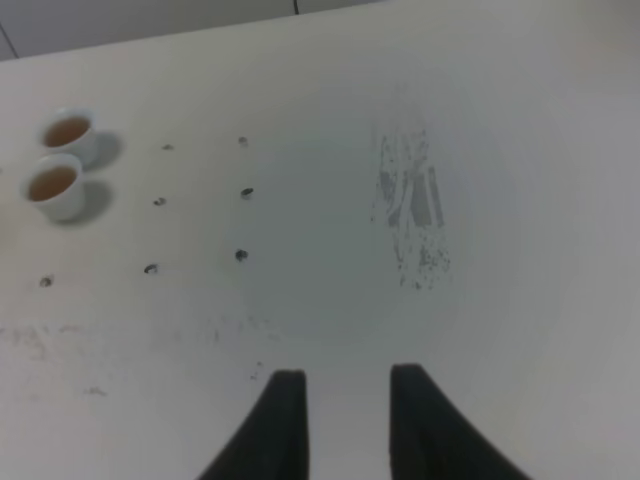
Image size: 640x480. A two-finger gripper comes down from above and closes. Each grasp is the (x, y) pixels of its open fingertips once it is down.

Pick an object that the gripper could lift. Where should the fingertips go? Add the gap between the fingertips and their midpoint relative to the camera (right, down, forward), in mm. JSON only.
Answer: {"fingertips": [[24, 222], [105, 177]], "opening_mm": 78, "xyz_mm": [-226, -40, 544]}

